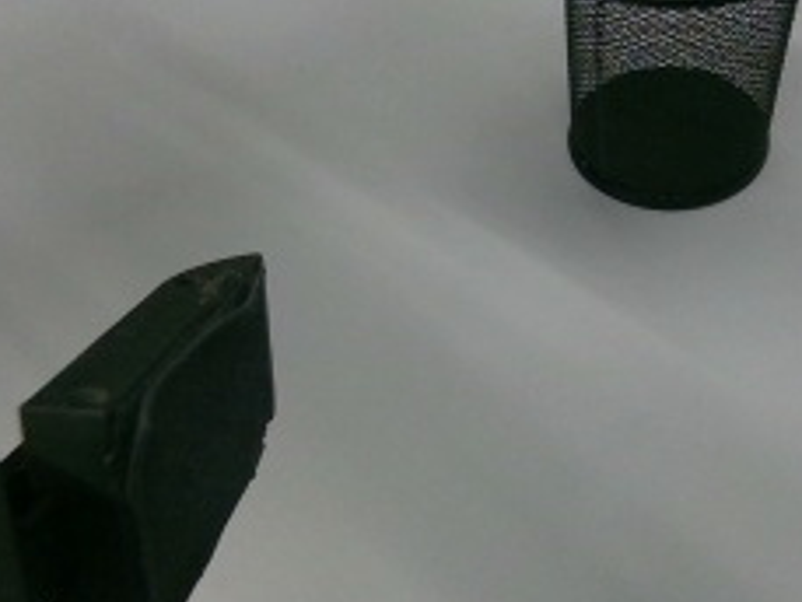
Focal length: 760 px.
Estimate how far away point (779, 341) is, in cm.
25.8
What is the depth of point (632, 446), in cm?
24.0
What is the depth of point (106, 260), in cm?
31.6
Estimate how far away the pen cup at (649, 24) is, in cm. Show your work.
Physical size ≈ 7.8 cm
Edges: (564, 2), (784, 61)
Size in the image = sqrt((784 - 564)^2 + (61 - 2)^2) = 228 px
Distance = focal length * physical size / size in the image = 760 * 7.8 / 228 = 26.0 cm
